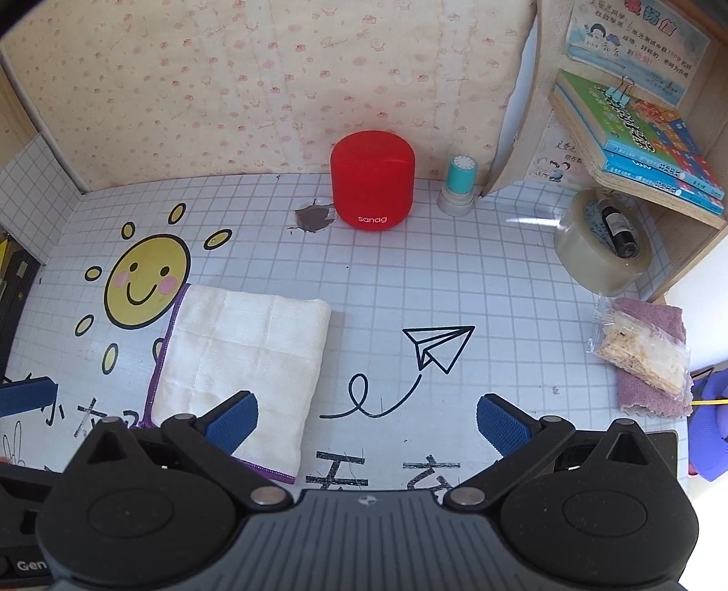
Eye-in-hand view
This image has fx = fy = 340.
- What is the depth value of the snack bag @ (642,350) in centimetres?
= 22.7
- How much distance separates the camera from point (632,431) in centimetres?
= 6.7
- Find the distance between the red cylindrical speaker @ (373,180) and the camera. [centimetres]
= 26.7
- Can you tell if the tape roll @ (600,245) is closer to the camera than point (413,526)? (yes/no)
= No
- Which of the teal stamp @ (460,183) and the towel @ (240,358) is at the greater distance from the camera?
= teal stamp
- Say which is more distant from the camera: point (353,398) or point (471,523).
= point (353,398)
- Where along the depth axis is point (529,318), counting from the camera in centimetres?
= 28.7
- Please report the distance between the lens and point (394,139). [centimetres]
= 28.1
